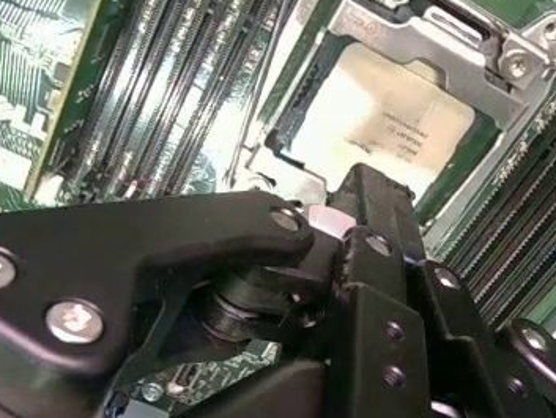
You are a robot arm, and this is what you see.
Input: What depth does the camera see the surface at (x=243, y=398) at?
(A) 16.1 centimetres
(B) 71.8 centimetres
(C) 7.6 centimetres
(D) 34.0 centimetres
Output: C
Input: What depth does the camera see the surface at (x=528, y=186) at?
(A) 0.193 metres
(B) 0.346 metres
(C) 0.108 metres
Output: A
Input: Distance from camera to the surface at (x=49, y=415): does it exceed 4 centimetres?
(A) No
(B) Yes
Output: B
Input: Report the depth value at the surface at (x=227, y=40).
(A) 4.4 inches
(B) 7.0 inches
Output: B
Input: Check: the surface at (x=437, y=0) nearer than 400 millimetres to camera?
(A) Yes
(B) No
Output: A
